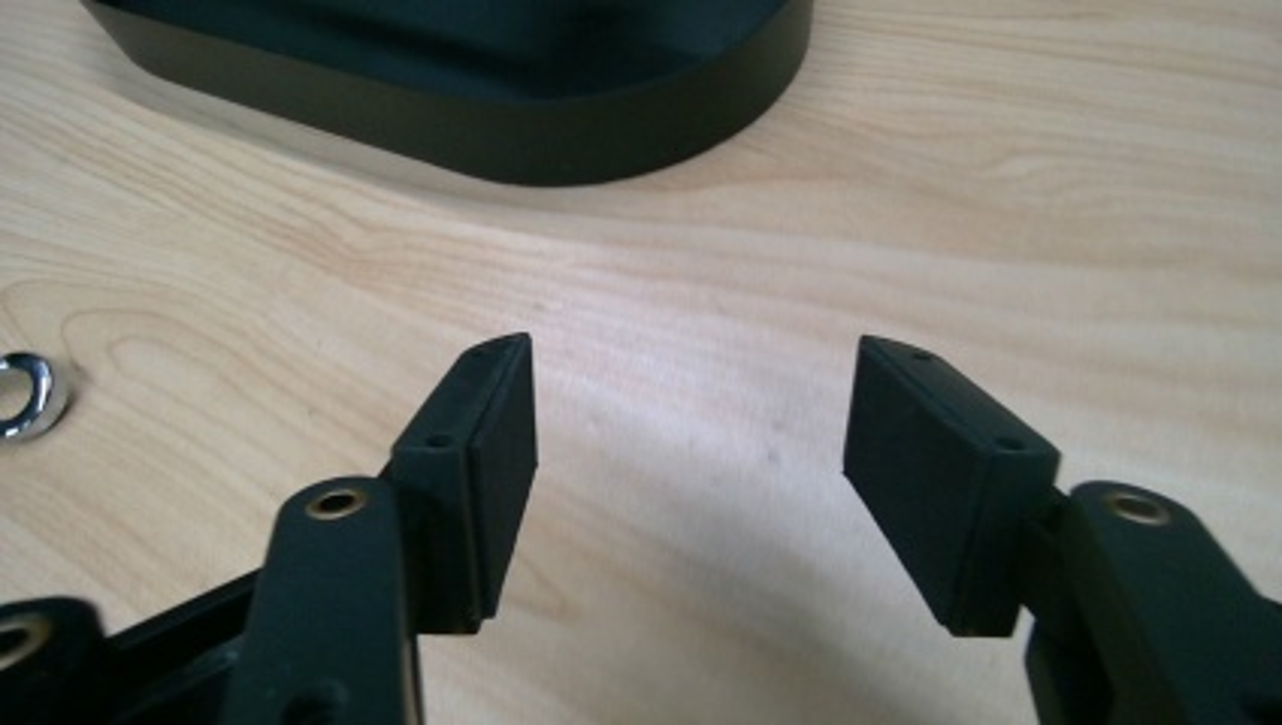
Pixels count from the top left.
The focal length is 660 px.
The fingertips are 0.035 metres off the table.
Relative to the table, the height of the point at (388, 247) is 0.000 metres.
